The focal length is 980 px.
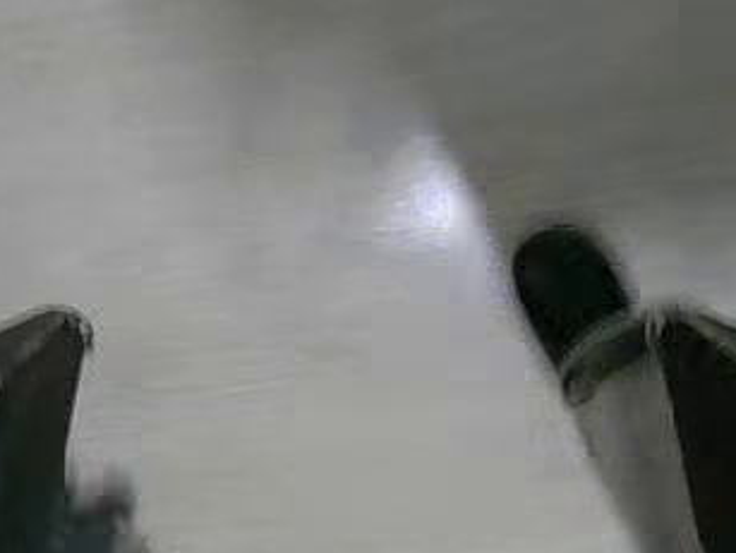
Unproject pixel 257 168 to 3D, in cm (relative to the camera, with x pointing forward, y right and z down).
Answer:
(61.8, -7.1, -6.9)

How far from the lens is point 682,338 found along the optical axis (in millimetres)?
110

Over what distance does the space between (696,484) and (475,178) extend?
1.699 ft

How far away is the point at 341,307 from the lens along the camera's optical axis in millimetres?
642

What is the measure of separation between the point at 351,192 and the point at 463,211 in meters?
0.072

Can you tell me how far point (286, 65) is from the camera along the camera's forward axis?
1.965 feet

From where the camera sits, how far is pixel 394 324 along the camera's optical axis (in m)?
0.643

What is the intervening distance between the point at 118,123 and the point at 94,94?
0.078ft

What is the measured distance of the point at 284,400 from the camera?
659mm

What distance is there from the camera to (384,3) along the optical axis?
0.587 m

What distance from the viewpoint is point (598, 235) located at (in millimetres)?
626

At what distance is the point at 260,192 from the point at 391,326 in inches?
4.81

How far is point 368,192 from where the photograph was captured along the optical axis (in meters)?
0.621

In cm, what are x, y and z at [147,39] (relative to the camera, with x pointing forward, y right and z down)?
(59.8, -13.9, -14.9)

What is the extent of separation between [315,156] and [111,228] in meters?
0.143

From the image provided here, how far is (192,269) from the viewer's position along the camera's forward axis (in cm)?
63.8

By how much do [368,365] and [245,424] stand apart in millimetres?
93

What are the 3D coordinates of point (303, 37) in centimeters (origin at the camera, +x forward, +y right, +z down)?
(59.4, -4.0, -14.9)
